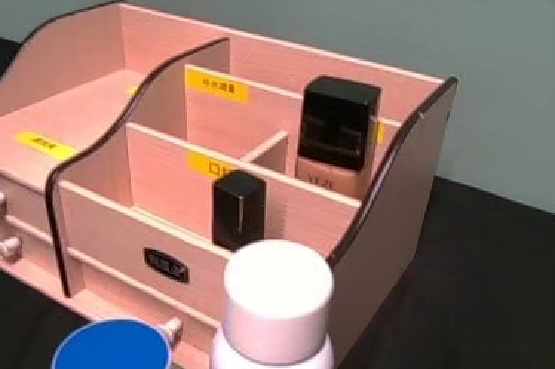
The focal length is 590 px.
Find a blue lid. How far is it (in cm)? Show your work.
Pixel: (110, 360)
Opposite edges: (54, 361), (169, 361)
Size in pixels = 169 - 54 = 115 px
Actual size: about 5.3 cm
Depth = focal length * actual size / size in pixels = 590 * 5.3 / 115 = 27.2 cm
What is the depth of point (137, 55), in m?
0.478
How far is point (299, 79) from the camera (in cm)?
40.5
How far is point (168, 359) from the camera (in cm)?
26.8
